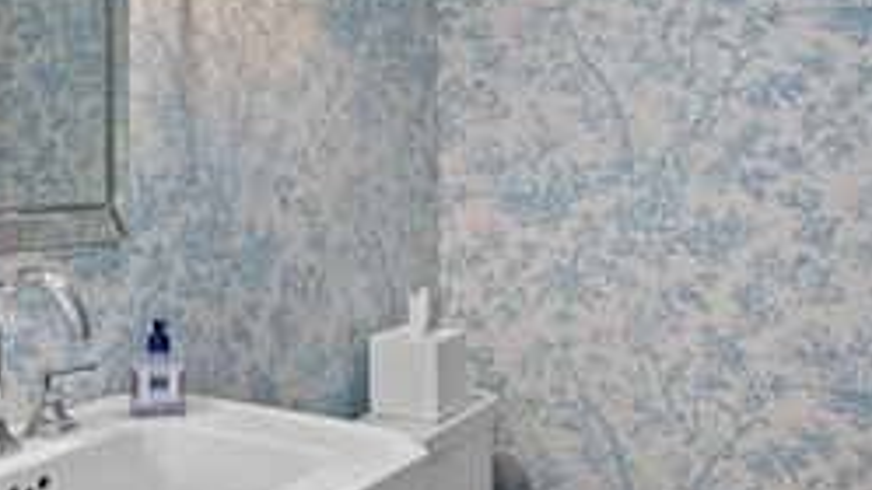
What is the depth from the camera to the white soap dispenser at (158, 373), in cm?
148.3
